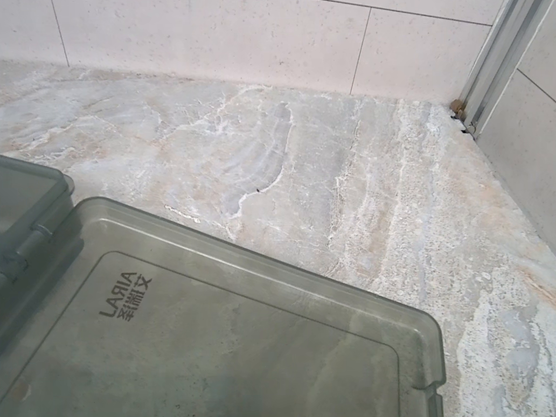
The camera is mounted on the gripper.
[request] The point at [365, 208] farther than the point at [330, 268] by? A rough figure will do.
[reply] 2in.
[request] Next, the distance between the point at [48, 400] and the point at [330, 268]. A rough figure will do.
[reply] 6in
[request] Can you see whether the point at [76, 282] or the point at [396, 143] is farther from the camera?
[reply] The point at [396, 143] is farther.
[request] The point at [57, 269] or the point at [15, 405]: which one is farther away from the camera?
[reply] The point at [57, 269], I'd say.
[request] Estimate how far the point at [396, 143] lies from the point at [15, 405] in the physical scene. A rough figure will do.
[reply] About 13in.
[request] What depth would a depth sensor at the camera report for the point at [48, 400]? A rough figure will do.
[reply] Estimated at 6in.
